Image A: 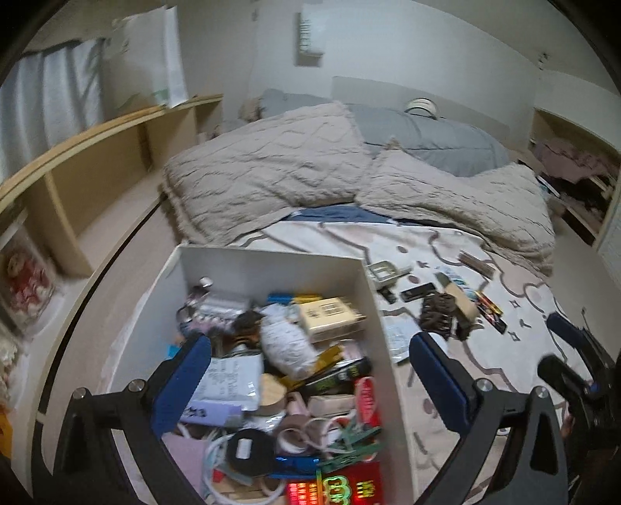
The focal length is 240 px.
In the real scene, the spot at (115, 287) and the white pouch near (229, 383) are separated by 0.362 metres, point to point.
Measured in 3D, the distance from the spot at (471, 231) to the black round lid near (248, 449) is 0.651 metres.
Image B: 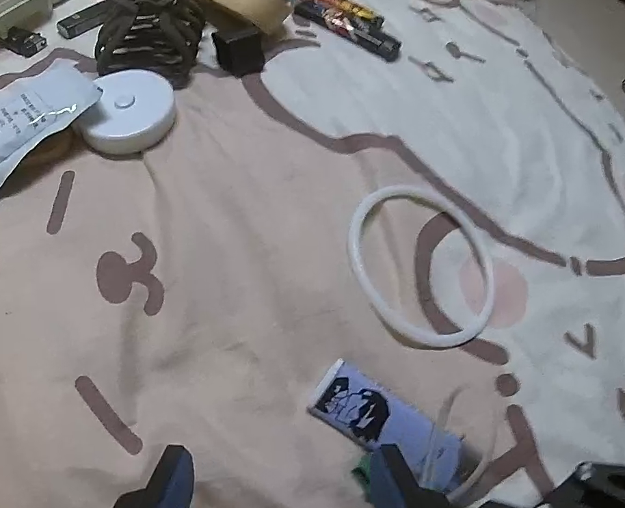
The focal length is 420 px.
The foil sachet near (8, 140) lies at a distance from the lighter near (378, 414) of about 0.212 metres.
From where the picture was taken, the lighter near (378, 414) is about 0.150 metres away.
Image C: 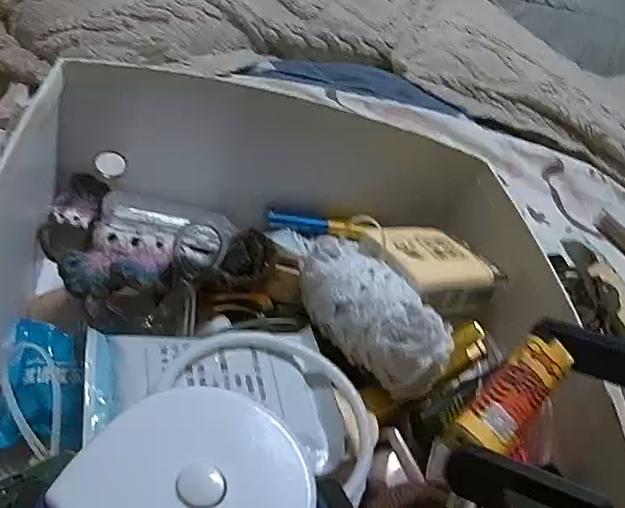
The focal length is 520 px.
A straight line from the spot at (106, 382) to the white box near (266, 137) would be 0.170 metres long.
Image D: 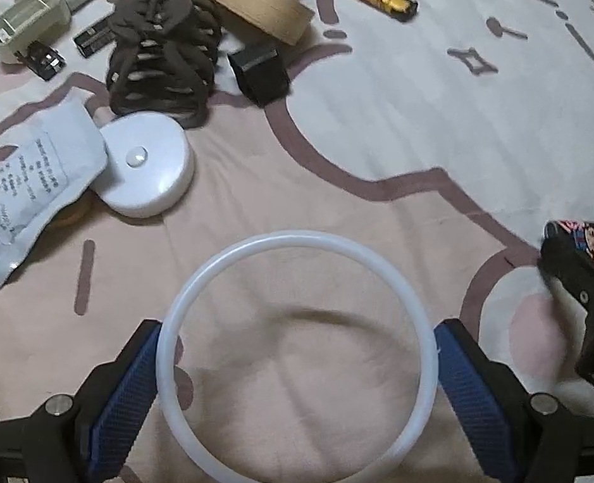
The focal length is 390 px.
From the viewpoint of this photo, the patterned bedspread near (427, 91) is 0.202 metres away.
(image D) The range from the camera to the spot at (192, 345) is 0.153 metres.
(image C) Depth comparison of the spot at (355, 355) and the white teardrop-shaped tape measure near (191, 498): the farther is the spot at (355, 355).
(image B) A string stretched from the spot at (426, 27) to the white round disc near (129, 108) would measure 0.258 metres.
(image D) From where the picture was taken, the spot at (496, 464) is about 0.066 metres away.
